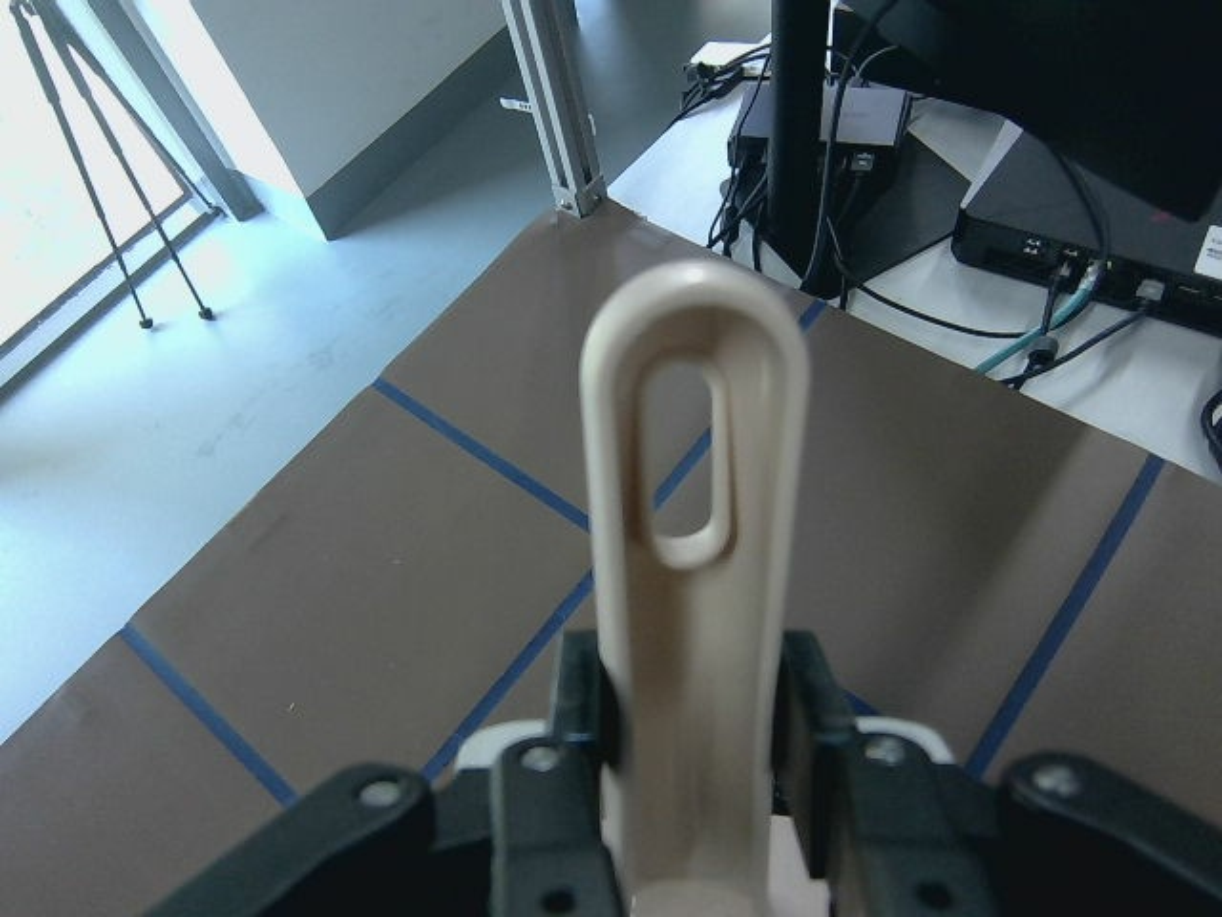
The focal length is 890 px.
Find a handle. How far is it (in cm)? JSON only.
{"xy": [690, 602], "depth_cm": 15.5}
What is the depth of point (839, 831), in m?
0.11
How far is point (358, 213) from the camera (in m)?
2.16
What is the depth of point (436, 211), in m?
2.14
